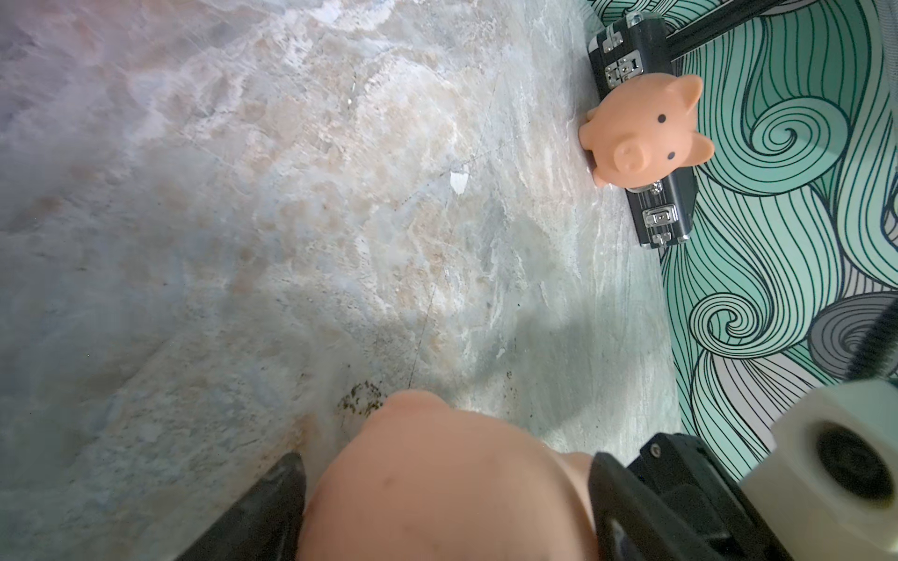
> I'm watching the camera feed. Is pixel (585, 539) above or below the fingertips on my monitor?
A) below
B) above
A
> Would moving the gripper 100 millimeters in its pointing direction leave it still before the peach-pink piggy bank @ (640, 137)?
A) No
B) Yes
B
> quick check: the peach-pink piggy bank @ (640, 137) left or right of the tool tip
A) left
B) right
B
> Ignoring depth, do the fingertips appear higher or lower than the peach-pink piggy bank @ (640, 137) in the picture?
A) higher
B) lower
B
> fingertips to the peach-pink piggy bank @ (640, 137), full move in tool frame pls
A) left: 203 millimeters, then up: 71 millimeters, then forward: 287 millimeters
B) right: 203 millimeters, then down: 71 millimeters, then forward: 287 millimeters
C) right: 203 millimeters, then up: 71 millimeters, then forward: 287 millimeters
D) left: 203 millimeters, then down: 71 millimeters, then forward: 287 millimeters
C
